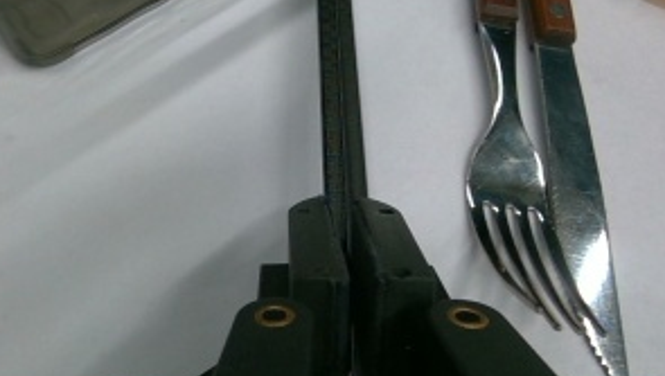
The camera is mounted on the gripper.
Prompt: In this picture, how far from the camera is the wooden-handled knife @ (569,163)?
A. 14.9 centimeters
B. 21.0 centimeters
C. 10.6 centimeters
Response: A

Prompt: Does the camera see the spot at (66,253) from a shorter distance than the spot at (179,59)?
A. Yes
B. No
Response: A

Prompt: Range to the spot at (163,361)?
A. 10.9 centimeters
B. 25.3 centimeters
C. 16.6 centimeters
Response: A

